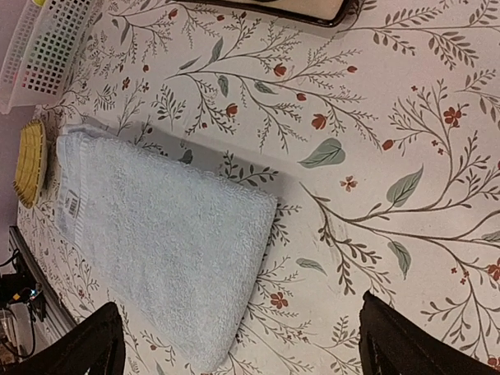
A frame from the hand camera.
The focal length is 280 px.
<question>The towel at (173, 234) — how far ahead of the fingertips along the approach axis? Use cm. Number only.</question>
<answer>13.4</answer>
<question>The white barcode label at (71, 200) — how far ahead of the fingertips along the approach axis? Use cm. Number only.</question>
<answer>23.7</answer>
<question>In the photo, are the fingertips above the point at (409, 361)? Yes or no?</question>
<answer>yes</answer>
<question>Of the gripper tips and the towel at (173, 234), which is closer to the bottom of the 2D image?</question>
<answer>the gripper tips</answer>
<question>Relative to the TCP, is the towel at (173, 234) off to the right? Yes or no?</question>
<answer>no</answer>
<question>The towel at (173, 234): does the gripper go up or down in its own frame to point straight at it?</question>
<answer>down</answer>
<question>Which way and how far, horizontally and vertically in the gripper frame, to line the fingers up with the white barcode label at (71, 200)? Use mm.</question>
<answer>left: 236 and down: 91</answer>
